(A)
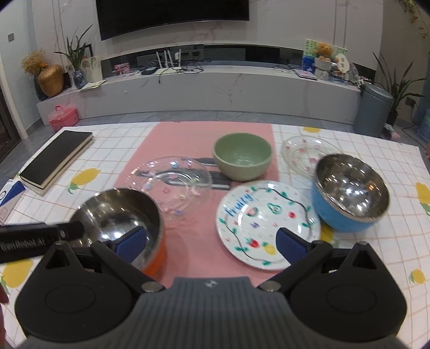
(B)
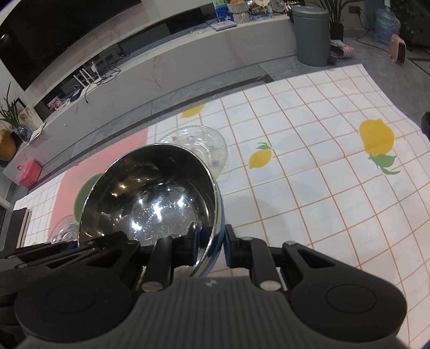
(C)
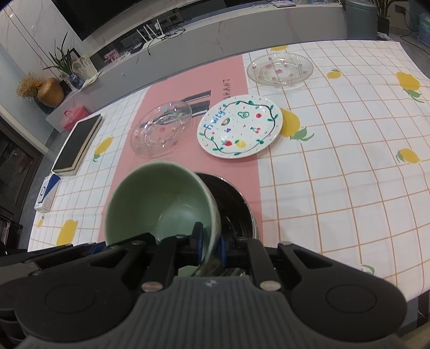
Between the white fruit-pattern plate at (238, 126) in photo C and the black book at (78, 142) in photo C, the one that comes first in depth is the white fruit-pattern plate.
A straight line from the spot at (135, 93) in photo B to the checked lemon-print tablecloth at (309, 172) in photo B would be 132.2 centimetres long.
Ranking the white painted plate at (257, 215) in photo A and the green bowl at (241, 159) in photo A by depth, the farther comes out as the green bowl.
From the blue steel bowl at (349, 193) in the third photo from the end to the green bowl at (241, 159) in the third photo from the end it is 19.4 centimetres.
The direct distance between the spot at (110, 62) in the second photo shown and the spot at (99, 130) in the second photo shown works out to 53.1 centimetres.
